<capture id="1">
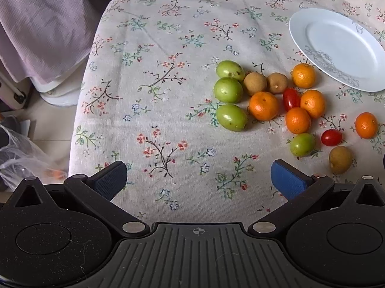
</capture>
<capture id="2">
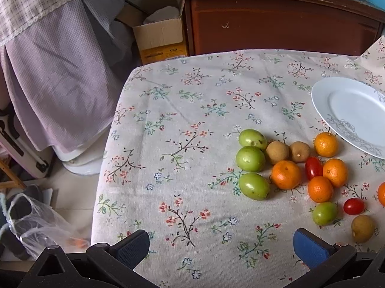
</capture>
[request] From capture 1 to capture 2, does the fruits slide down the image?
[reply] yes
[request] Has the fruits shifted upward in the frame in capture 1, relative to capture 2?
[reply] yes
